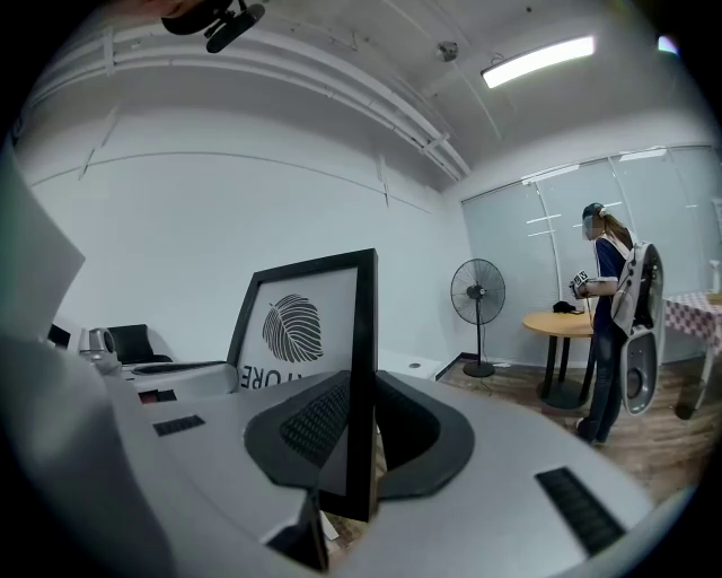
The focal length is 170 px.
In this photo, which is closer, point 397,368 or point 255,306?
point 255,306

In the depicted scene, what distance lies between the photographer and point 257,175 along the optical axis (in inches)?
35.19

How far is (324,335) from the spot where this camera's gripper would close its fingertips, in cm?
3.4

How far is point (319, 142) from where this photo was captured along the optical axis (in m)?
1.20

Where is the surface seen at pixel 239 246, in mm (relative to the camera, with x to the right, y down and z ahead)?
(-694, -229, 829)

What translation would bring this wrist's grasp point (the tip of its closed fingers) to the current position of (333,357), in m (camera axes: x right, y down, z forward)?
(-0.015, -0.001, 0.013)

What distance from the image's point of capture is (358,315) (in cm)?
12.4

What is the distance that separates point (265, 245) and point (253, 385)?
3.239 feet

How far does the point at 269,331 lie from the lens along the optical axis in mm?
139

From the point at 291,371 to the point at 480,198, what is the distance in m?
2.89

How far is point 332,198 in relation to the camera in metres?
1.23

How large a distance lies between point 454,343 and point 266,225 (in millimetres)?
2598

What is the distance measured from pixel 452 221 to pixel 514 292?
4.453 feet

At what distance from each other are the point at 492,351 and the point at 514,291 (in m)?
0.92

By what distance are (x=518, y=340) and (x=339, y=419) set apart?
2.77 m

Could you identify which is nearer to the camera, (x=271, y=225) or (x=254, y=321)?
(x=254, y=321)

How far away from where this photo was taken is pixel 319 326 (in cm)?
13.0

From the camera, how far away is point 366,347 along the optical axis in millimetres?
114

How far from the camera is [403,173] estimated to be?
74.32 inches

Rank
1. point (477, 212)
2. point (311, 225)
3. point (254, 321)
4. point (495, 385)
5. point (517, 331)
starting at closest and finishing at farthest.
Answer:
1. point (254, 321)
2. point (311, 225)
3. point (495, 385)
4. point (517, 331)
5. point (477, 212)

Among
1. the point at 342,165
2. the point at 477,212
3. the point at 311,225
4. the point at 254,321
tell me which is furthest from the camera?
the point at 477,212

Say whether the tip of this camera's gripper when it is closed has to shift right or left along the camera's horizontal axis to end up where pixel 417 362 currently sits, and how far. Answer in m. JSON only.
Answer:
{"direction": "right", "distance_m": 0.329}

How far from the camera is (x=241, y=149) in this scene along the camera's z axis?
816 mm

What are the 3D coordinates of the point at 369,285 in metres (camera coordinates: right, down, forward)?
(0.005, -0.002, 0.132)

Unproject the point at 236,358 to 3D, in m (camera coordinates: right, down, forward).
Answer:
(-0.120, 0.068, 0.134)

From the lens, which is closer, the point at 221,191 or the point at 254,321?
the point at 254,321

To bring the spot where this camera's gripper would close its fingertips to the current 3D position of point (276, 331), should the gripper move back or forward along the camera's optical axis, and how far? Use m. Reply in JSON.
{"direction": "forward", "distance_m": 0.031}
